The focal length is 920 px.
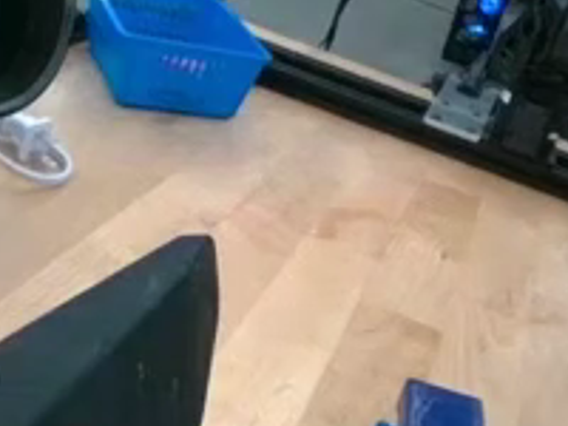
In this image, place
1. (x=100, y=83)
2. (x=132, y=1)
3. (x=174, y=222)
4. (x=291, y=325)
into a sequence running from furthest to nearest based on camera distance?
(x=132, y=1), (x=100, y=83), (x=174, y=222), (x=291, y=325)

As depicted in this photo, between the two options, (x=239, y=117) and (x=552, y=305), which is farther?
(x=239, y=117)

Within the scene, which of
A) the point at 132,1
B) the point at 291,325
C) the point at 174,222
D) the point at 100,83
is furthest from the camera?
the point at 132,1

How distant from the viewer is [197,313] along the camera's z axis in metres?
0.100

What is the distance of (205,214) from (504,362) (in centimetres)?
18.7

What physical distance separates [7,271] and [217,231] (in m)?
0.125

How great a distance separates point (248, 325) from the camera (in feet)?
1.492

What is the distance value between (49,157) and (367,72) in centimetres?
39.7

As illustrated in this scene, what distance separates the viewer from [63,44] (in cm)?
41.2

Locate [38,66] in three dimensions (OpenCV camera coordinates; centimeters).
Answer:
(-10.4, -6.3, 40.4)

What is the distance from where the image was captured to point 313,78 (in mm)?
791

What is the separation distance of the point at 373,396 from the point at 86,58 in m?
0.404

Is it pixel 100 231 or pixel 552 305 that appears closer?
pixel 100 231

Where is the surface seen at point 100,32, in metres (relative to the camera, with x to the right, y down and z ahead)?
(-0.132, -0.132, 0.679)

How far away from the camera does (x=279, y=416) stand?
0.398m

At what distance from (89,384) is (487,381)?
40.8 cm

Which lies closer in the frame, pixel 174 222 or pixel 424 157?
pixel 174 222

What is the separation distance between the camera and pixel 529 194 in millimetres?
717

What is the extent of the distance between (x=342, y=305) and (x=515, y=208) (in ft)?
0.792

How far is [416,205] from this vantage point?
638 mm

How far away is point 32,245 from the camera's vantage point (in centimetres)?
46.8

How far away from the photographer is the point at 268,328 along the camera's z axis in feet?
1.498

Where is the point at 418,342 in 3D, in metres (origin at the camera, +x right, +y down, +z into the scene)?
(0.070, 0.066, 0.481)
